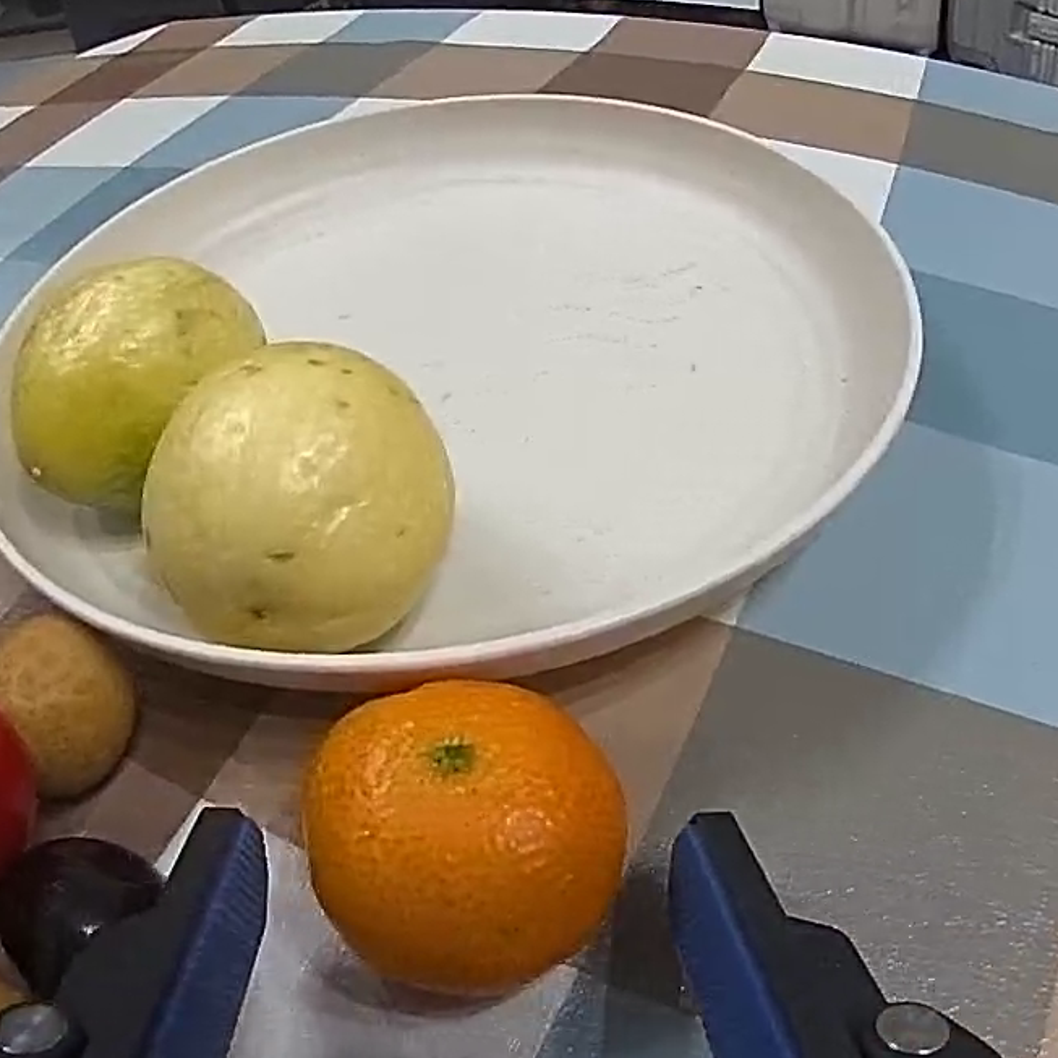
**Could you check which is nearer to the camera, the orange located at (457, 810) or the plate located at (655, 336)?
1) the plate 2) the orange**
2)

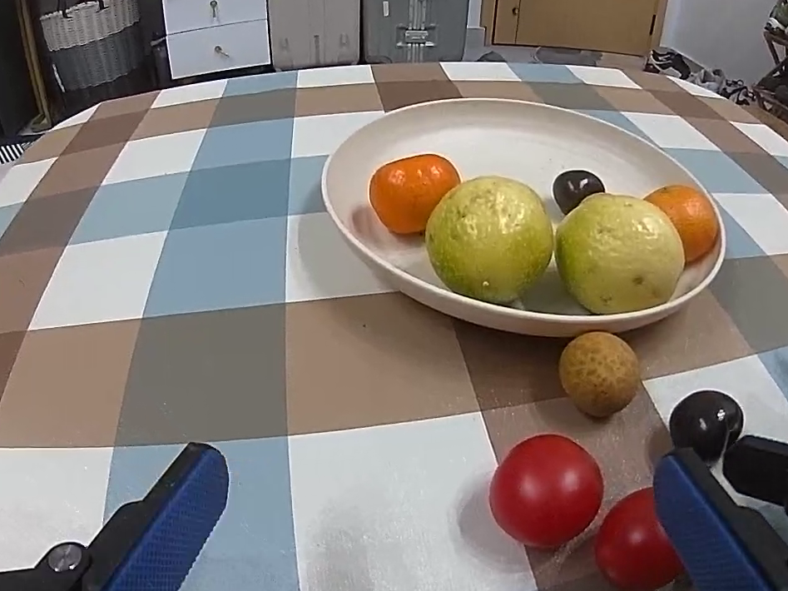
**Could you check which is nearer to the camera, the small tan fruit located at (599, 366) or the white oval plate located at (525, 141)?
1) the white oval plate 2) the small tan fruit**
2)

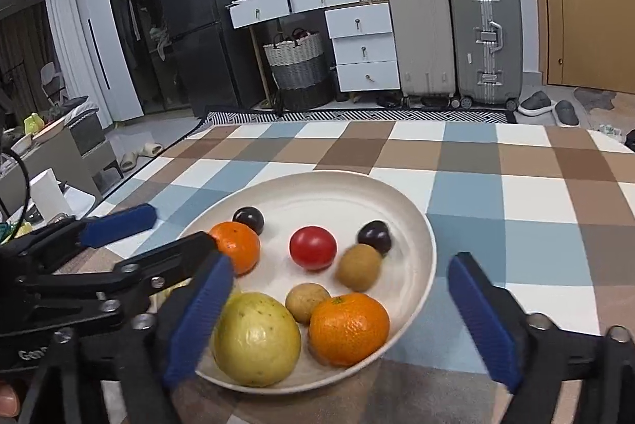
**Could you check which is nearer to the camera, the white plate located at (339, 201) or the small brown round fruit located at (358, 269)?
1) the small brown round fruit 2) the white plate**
1)

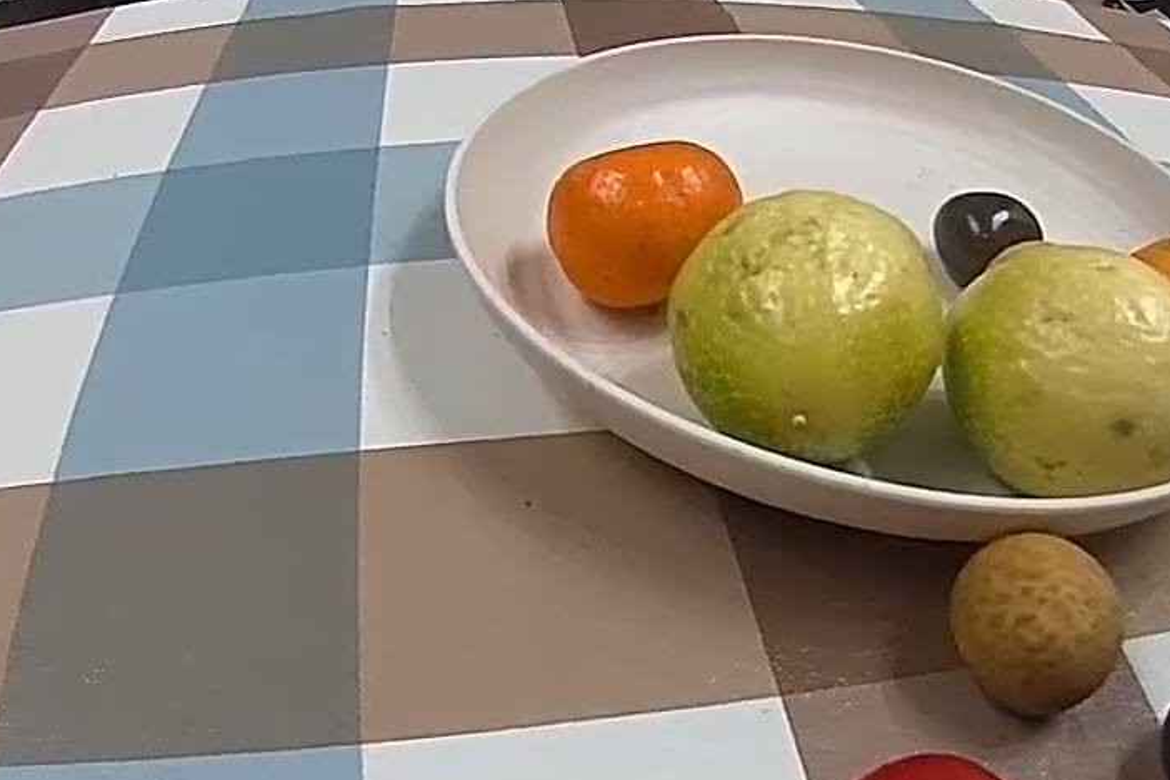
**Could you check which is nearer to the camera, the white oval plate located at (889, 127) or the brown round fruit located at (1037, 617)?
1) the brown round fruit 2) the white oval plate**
1)

